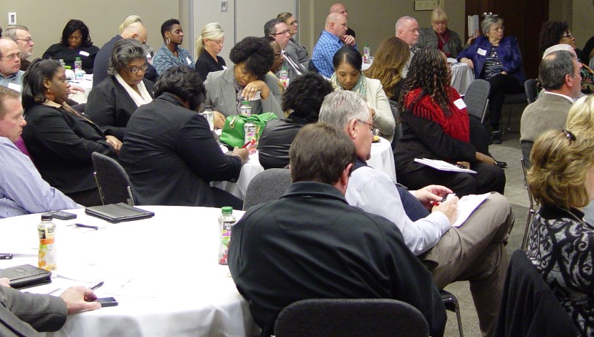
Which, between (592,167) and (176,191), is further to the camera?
(176,191)

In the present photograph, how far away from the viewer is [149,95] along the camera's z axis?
5835 mm

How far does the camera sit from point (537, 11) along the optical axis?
13703 millimetres

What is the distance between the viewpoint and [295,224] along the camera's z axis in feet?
7.50

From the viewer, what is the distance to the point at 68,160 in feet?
15.4

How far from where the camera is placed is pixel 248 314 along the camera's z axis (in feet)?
8.11

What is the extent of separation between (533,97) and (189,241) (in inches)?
225

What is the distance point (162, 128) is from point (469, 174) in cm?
203

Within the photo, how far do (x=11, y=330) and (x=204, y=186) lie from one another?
8.35ft

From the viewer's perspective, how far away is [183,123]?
4.16m

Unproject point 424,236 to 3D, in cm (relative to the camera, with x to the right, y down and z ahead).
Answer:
(47, 25, 302)

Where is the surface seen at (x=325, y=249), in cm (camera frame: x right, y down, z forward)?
(8, 22, 226)

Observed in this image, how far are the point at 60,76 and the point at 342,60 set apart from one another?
2.14 metres

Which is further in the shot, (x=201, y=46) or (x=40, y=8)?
(x=40, y=8)

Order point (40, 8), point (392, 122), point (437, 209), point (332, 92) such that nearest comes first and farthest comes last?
point (437, 209) → point (332, 92) → point (392, 122) → point (40, 8)

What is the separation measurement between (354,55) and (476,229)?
286 cm

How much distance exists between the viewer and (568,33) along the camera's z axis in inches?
358

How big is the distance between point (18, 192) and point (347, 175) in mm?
1626

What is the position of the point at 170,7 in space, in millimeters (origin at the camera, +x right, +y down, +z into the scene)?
(-1655, -2106, 10652)

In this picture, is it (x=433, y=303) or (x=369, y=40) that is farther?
(x=369, y=40)

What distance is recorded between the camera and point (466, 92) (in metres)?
7.04

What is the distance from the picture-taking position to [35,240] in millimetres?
2990

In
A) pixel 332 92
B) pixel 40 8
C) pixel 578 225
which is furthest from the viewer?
pixel 40 8
